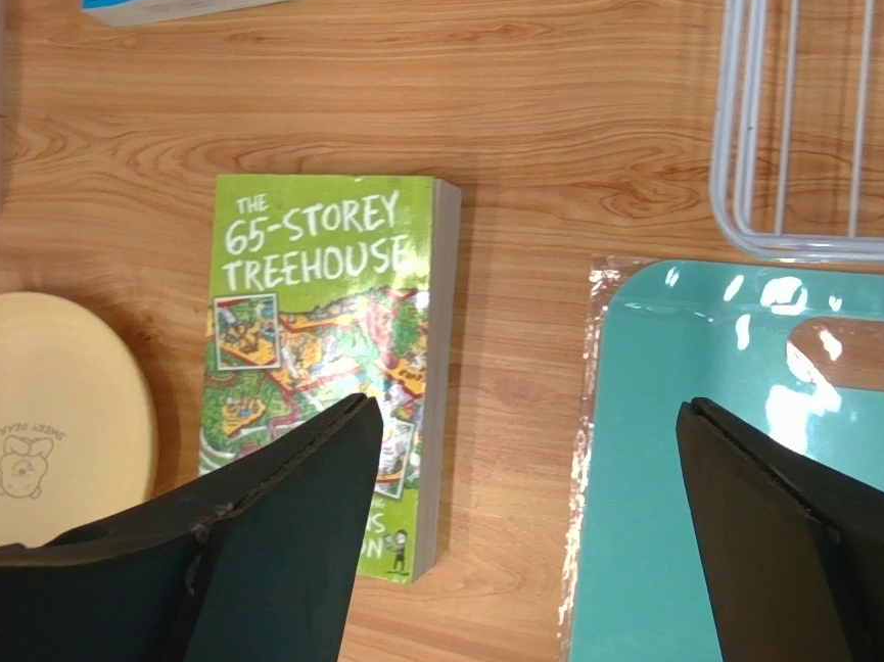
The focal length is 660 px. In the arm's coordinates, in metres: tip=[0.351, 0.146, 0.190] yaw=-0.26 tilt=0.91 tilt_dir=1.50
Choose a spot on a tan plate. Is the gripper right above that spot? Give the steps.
Tan plate: pixel (18, 433)
Spot straight below the gripper: (614, 371)
Offset right in the image ≈ -0.359 m
Offset up in the image ≈ -0.040 m
Image right, in the arm's axes = (cos(yaw), sin(yaw)) = (cos(-0.26), sin(-0.26)) = (0.966, -0.257)
Image up, in the arm's axes = (-sin(yaw), cos(yaw)) = (0.257, 0.966)
Move = offset right × image right + offset up × image up = -0.359 × (0.966, -0.257) + (-0.040) × (0.257, 0.966) = (-0.357, 0.054) m
New position = tip + move = (0.351, 0.146) + (-0.357, 0.054) = (-0.006, 0.200) m
Length of the move = √((-0.357)² + 0.054²) = 0.361 m
Lined up (within 0.02 m)? 0.361 ≥ 0.02, so no
